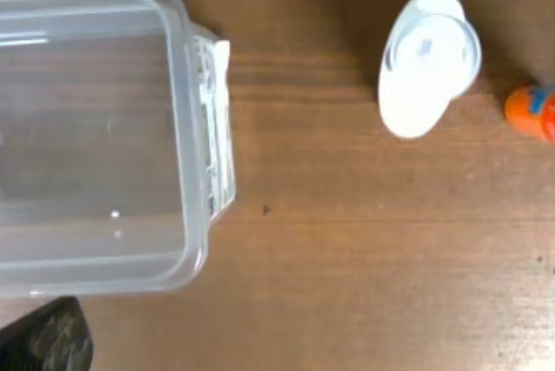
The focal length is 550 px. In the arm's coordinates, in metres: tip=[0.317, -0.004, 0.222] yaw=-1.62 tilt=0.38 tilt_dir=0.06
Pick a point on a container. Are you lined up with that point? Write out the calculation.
Container: at (25, 146)
Going straight down, the gripper lands at: (366, 165)
Offset right in the picture ≈ -0.213 m
Offset up in the picture ≈ 0.010 m
Picture right, in the arm's axes = (cos(yaw), sin(yaw)) = (cos(-1.62), sin(-1.62)) = (-0.049, -0.999)
Picture up, in the arm's axes = (-sin(yaw), cos(yaw)) = (0.999, -0.049)
Move = offset right × picture right + offset up × picture up = -0.213 × (-0.049, -0.999) + 0.010 × (0.999, -0.049) = (0.020, 0.212) m
New position = tip + move = (0.317, -0.004) + (0.020, 0.212) = (0.337, 0.208) m
Distance to move = √(0.020² + 0.212²) = 0.213 m
Lined up (within 0.02 m)? 0.213 ≥ 0.02, so no
